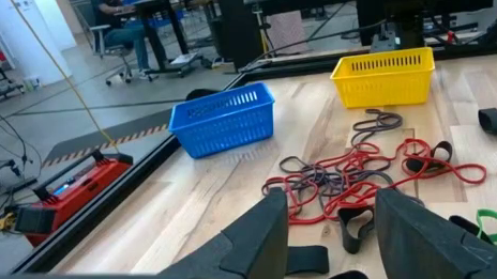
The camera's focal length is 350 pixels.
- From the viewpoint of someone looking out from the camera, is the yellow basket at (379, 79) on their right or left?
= right
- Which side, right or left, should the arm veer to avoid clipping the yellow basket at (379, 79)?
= left
